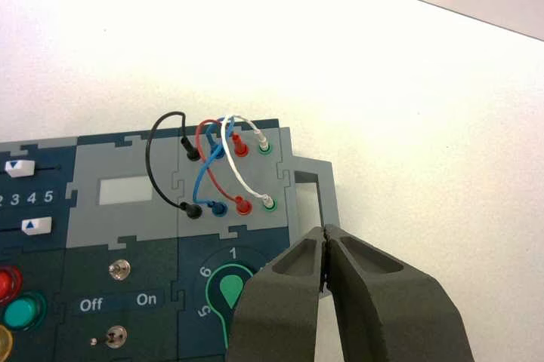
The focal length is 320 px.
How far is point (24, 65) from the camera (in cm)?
43.7
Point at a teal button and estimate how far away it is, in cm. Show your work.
Pixel: (21, 312)
Edge pixels: (21, 297), (21, 328)
Size in pixels = 328 - 297 = 31 px
Physical size: about 2.4 cm
Depth = focal length * physical size / size in pixels = 320 * 2.4 / 31 = 24.8 cm
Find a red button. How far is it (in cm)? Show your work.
Pixel: (4, 277)
Edge pixels: (4, 267), (4, 303)
Size in pixels = 303 - 267 = 36 px
Physical size: about 3.0 cm
Depth = focal length * physical size / size in pixels = 320 * 3.0 / 36 = 26.7 cm
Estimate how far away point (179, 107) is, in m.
0.422
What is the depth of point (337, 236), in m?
0.121
